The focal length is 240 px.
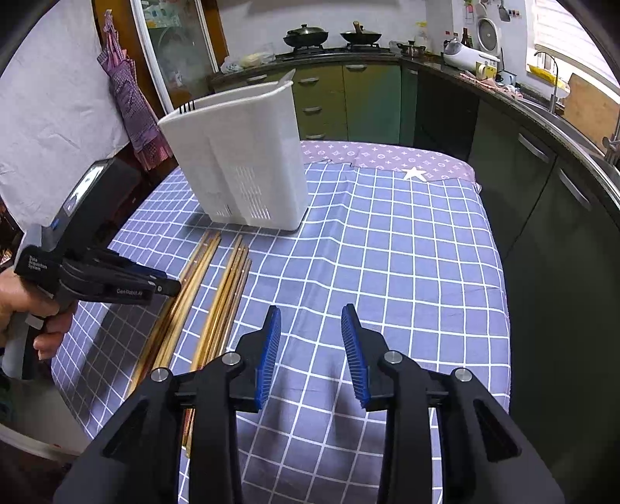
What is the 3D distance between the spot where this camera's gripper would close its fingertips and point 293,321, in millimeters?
84

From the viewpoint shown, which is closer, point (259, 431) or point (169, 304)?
point (259, 431)

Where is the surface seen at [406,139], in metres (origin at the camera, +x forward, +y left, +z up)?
(1.455, -0.704, 0.822)

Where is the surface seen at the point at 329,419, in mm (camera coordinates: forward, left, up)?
(152, -16, -126)

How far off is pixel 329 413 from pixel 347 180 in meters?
0.288

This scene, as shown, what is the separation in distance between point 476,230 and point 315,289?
212 mm

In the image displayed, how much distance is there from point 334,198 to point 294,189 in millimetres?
80

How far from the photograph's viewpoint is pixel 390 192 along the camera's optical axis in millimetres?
303

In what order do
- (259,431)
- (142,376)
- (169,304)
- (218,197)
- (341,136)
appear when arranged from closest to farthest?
1. (259,431)
2. (142,376)
3. (169,304)
4. (218,197)
5. (341,136)

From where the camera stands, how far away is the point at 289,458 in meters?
0.134

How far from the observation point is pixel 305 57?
118.6cm

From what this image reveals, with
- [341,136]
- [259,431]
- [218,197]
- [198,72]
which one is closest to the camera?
[259,431]

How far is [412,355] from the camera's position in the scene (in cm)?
17.3

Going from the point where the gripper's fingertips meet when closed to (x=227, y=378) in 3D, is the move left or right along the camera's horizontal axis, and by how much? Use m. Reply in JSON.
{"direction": "left", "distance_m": 0.027}

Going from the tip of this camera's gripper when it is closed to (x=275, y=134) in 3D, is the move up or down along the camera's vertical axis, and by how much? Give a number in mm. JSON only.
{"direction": "up", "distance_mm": 139}

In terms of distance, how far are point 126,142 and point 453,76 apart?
1636mm

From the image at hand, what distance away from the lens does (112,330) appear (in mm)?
222

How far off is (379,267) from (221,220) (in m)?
0.210

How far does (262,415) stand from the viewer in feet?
0.521

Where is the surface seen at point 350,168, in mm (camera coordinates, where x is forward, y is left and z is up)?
(348, -66, 134)

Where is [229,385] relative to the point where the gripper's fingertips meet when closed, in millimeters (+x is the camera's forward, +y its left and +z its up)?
(-64, 26, -5)

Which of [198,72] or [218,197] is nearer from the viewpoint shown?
[218,197]

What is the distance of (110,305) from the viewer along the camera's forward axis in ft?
0.816

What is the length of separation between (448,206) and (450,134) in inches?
35.47

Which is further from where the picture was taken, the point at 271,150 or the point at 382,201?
the point at 382,201

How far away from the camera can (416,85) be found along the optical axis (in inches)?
40.18

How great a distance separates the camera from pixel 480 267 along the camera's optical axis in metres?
0.209
